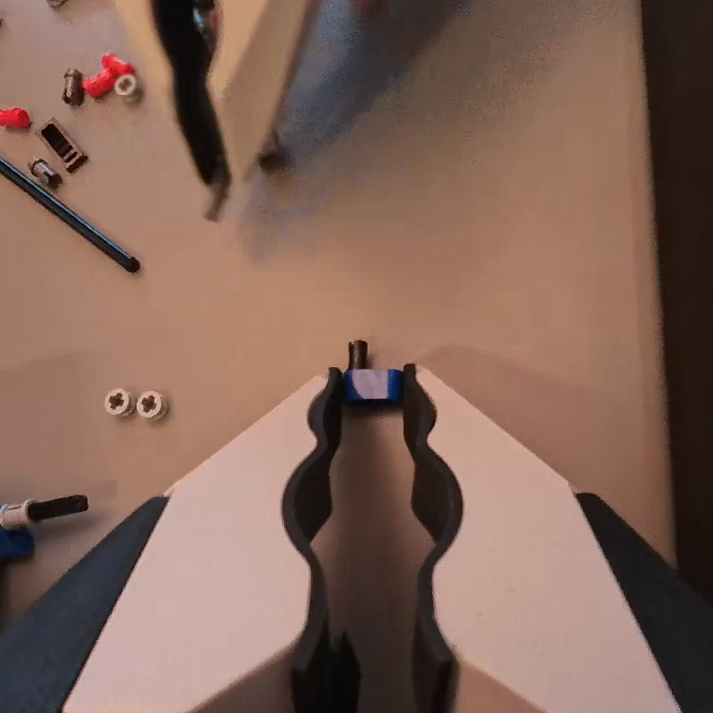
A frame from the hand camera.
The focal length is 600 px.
Of the two, the spot at (336, 197) and the spot at (404, 492), the farther is the spot at (336, 197).
Of the spot at (152, 272) and the spot at (387, 575), the camera is farther from the spot at (152, 272).
The depth of the spot at (75, 270) is 7.5in.
A string stretched from the spot at (404, 492) to the spot at (152, 272) would measure 3.9in.
The distance from the camera to the spot at (588, 378) is 5.7in.
The camera depth at the spot at (109, 290) is 7.3in.
